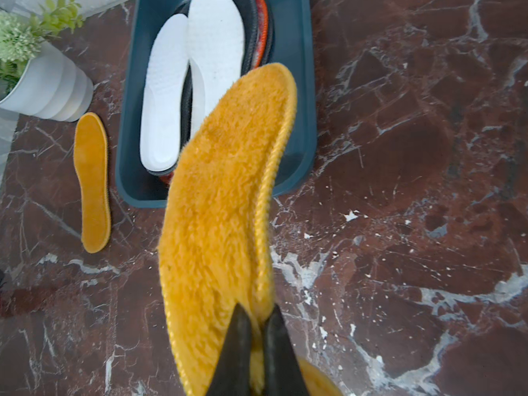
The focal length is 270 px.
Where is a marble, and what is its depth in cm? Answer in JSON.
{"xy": [456, 233], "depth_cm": 24.0}
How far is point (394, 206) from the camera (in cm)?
26.4
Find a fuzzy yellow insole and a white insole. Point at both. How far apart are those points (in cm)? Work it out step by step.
Fuzzy yellow insole: at (90, 140), depth: about 46.8 cm
White insole: at (169, 59), depth: about 37.5 cm
Offset in the image plane: about 19.4 cm
Depth offset = 46.8 - 37.5 = 9.3 cm
Total distance = sqrt(offset in the image plane^2 + depth offset^2) = sqrt(19.4^2 + 9.3^2) = 21.5 cm
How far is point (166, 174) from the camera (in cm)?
35.7
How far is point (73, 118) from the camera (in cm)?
49.3
